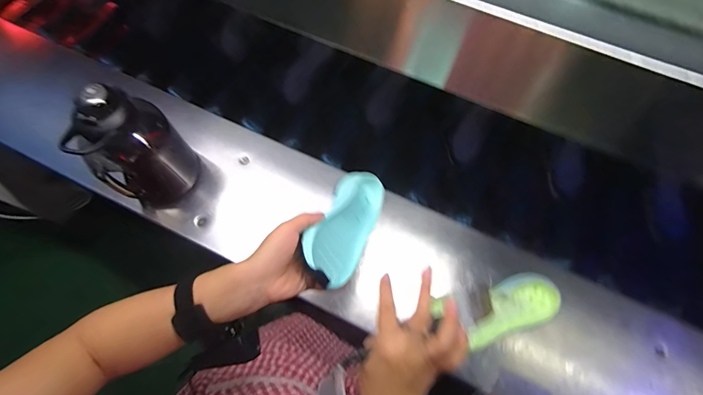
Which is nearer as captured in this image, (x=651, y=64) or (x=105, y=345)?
(x=651, y=64)

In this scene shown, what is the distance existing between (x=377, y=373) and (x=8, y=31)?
1.185 metres

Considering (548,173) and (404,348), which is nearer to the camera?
(404,348)

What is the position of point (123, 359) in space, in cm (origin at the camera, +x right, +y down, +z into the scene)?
(-22.4, 16.0, 34.8)

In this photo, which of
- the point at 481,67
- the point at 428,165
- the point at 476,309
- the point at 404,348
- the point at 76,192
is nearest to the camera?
the point at 404,348

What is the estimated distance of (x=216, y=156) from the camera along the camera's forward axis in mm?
688

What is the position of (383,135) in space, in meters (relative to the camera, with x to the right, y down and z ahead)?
(0.070, -0.135, 0.768)

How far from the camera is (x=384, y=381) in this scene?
0.324 meters

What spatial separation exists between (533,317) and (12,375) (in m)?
0.632

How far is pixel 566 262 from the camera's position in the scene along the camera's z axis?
2.109ft

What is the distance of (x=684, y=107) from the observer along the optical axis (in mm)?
586

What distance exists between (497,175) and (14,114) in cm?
100.2

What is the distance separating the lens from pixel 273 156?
0.684m

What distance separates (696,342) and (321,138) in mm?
756

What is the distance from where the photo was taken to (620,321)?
1.930ft

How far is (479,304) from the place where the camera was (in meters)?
0.364

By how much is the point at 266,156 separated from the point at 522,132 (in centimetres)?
51.0

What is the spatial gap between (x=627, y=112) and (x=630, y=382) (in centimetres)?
45.5

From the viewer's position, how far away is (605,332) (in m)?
0.583

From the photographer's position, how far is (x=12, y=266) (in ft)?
3.844

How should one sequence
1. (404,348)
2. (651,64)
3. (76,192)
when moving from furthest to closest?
(76,192), (404,348), (651,64)

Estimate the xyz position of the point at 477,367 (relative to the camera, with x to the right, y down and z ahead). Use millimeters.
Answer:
(202, 272, 566)

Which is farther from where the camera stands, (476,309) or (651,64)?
(476,309)
